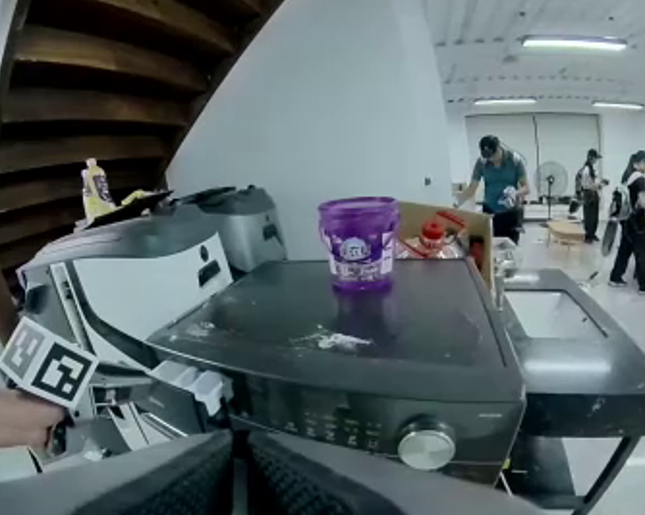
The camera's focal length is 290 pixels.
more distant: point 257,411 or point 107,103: Point 107,103.
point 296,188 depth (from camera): 178 centimetres.
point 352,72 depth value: 156 centimetres.
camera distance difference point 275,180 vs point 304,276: 101 centimetres.
